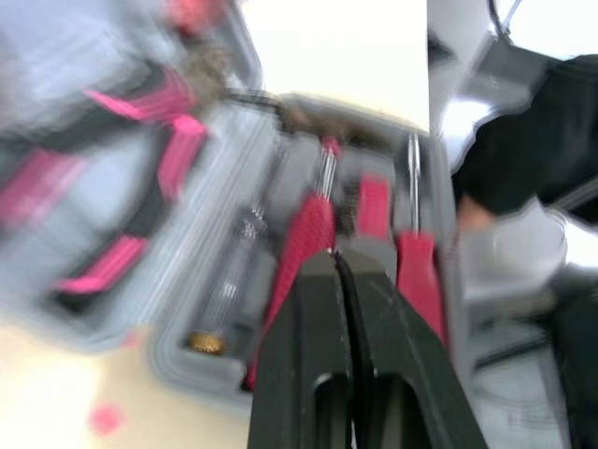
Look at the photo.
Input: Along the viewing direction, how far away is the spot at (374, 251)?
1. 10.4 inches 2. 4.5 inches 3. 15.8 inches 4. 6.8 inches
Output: 4
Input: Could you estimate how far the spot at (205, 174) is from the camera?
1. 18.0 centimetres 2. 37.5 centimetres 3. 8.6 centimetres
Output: 1
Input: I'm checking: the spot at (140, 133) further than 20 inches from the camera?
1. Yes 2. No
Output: 2
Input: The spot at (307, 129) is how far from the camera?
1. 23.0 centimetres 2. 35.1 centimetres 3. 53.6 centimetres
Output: 1
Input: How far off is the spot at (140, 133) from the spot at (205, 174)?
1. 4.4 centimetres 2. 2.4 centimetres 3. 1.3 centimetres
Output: 1
